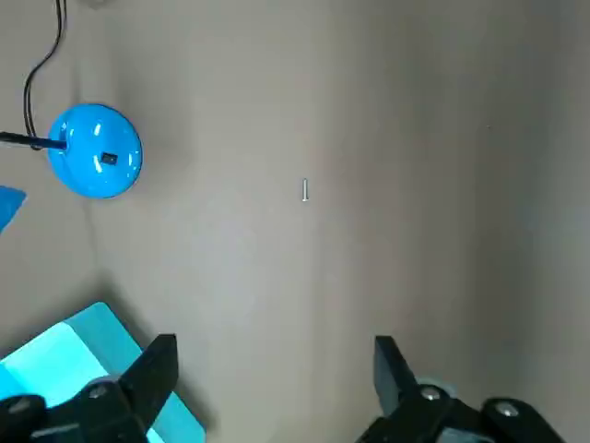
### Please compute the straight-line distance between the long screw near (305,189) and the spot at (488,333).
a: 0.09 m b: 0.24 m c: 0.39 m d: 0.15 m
c: 0.39 m

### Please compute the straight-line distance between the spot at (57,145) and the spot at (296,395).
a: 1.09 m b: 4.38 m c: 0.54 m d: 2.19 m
c: 0.54 m

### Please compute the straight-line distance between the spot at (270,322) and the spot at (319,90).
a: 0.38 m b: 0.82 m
a: 0.38 m

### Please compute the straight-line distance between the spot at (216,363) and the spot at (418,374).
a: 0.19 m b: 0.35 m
b: 0.35 m

